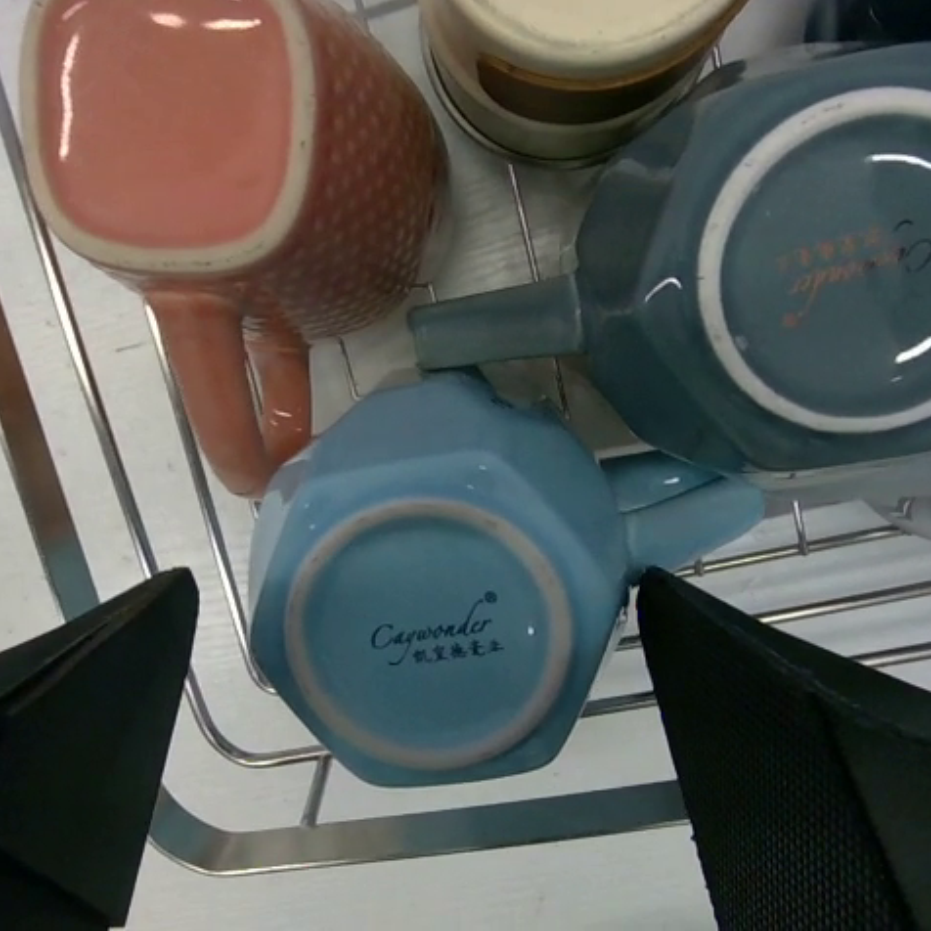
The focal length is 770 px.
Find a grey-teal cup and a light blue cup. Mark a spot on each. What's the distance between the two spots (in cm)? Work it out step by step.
Grey-teal cup: at (832, 265), depth: about 10.8 cm
Light blue cup: at (433, 611), depth: about 12.6 cm
Offset in the image plane: about 7.7 cm
Depth offset = 12.6 - 10.8 = 1.8 cm
Total distance = sqrt(offset in the image plane^2 + depth offset^2) = sqrt(7.7^2 + 1.8^2) = 7.9 cm
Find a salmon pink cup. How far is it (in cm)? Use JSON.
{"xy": [227, 141], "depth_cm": 12.1}
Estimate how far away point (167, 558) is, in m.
0.279
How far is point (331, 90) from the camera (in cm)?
12.5
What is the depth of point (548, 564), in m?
0.122
